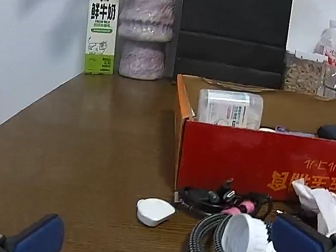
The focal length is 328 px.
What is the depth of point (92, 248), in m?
0.226
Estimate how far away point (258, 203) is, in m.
0.267
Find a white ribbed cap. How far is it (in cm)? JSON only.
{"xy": [243, 240], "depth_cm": 20.5}
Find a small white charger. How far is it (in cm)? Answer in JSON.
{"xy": [154, 211], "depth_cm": 25.9}
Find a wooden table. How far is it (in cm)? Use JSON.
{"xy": [83, 149], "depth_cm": 37.9}
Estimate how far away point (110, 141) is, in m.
0.414
